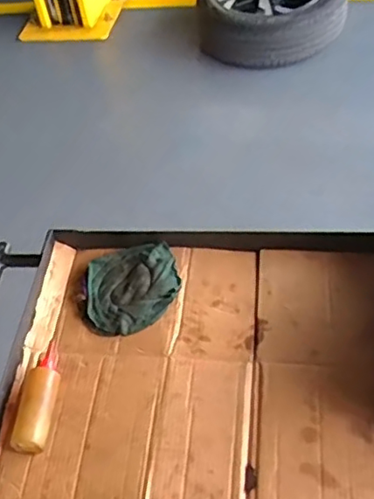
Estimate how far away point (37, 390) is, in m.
0.777
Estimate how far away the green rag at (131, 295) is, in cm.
89.4
